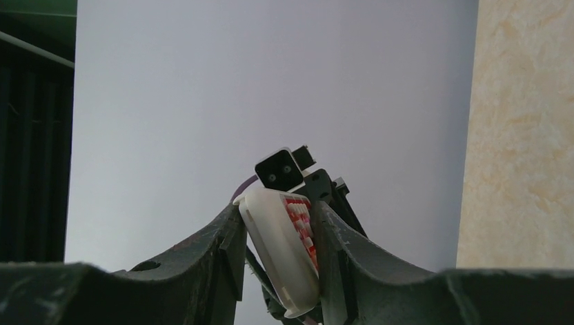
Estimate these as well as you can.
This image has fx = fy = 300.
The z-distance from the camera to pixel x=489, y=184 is fifty-three centimetres.
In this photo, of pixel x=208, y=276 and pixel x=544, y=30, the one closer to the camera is pixel x=208, y=276.
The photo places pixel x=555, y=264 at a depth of thirty-eight centimetres.
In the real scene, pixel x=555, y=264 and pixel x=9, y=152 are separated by two hundred sixty-two centimetres, point to point.
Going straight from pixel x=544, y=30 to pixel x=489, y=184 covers twenty-five centimetres.
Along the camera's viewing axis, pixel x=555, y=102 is forty centimetres out.
